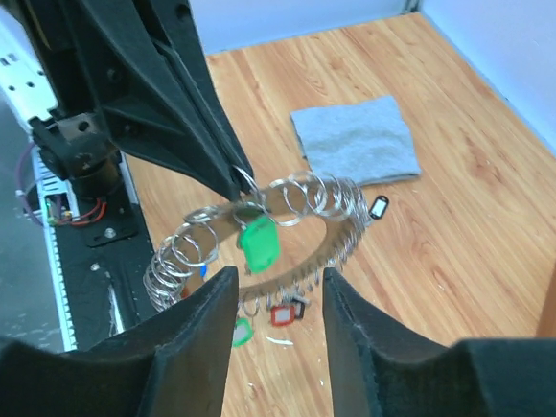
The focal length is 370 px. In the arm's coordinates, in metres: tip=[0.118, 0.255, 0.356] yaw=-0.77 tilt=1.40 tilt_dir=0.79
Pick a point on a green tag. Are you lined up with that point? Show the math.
Green tag: at (258, 240)
Going straight down, the gripper lands at: (259, 388)
Offset right in the picture ≈ -0.009 m
Offset up in the picture ≈ 0.033 m
Picture right, in the arm's axes = (cos(yaw), sin(yaw)) = (cos(-0.77), sin(-0.77)) = (0.718, -0.696)
Picture up, in the arm's axes = (-sin(yaw), cos(yaw)) = (0.696, 0.718)
Move = offset right * picture right + offset up * picture up = -0.009 * (0.718, -0.696) + 0.033 * (0.696, 0.718) = (0.017, 0.030) m
Target = tip + move = (0.118, 0.255) + (0.017, 0.030) = (0.135, 0.285) m
Length of the move = sqrt(0.017^2 + 0.030^2) = 0.034 m
Lined up (within 0.02 m)? 0.034 >= 0.02, so no
